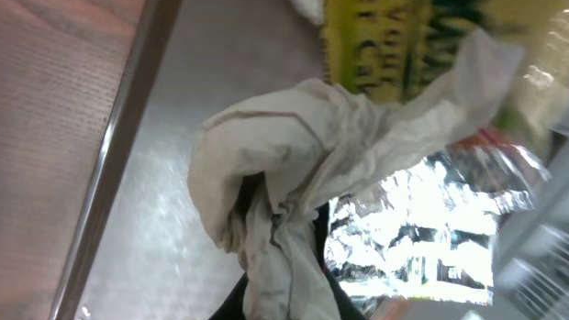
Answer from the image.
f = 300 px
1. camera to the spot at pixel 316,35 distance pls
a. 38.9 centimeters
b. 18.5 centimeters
b
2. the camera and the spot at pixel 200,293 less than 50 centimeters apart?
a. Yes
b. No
a
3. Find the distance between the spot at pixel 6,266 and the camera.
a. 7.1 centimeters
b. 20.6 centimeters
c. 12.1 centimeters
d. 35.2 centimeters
b
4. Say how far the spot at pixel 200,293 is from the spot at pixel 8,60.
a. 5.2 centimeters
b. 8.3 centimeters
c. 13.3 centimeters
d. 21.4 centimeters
d
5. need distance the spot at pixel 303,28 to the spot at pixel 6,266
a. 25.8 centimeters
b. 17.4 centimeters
a
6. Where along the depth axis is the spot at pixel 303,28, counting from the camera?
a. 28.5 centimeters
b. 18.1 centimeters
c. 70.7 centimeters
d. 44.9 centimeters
b
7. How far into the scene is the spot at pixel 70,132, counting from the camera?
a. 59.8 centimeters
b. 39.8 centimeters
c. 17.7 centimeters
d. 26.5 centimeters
c
